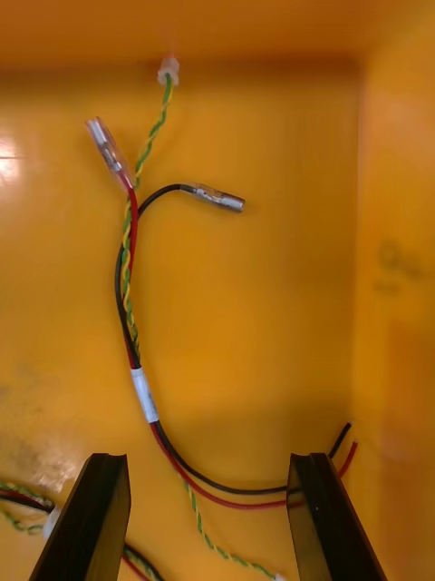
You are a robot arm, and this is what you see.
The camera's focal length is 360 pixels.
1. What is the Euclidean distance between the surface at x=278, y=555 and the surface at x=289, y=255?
approximately 13.3 centimeters
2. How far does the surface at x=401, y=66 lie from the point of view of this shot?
approximately 10.0 centimeters
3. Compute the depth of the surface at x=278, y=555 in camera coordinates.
approximately 15.7 centimeters
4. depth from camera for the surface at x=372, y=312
approximately 12.5 centimeters
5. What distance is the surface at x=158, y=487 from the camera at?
approximately 14.5 centimeters
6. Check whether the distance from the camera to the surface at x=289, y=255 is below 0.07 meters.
no
